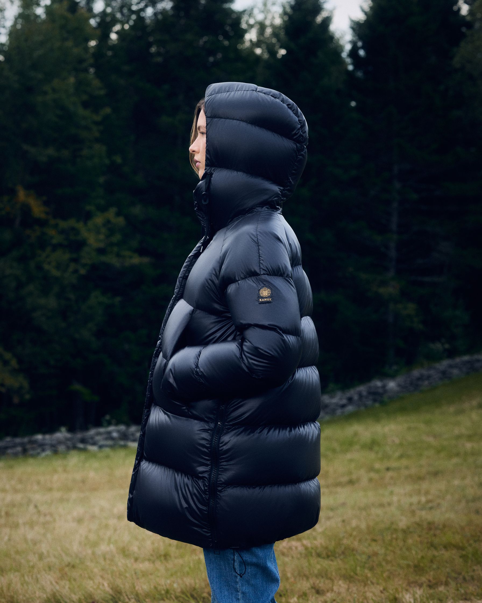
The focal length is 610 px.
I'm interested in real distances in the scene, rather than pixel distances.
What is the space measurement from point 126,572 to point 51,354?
19.3 meters

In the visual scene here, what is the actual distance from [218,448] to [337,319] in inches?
939

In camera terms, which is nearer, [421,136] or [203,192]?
[203,192]

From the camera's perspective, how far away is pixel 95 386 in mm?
24719

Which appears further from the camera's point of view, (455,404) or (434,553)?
(455,404)

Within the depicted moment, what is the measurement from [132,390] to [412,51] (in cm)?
1817

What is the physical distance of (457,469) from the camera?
7.46m

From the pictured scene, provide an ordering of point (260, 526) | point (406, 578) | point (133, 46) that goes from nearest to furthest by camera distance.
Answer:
point (260, 526) < point (406, 578) < point (133, 46)

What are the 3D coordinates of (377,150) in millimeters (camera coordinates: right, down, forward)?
(5786, -6401, 25688)

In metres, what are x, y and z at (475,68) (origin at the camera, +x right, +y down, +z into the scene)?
(9.69, -9.59, 25.00)

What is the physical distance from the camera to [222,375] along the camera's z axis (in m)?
2.03

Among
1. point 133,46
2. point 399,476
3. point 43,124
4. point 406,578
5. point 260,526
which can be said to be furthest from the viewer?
point 133,46

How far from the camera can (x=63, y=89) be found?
22.3 metres

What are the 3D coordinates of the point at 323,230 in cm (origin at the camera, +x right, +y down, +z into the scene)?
(360, -310, 2639)

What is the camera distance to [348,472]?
810cm

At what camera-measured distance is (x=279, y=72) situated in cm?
2588

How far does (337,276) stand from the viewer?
1075 inches

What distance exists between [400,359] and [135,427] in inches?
548

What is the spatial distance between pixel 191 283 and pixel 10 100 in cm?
2233

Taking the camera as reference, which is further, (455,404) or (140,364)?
(140,364)

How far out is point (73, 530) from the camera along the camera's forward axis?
5.09 metres

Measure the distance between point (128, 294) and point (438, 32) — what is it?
17905 millimetres

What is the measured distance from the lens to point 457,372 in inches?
758
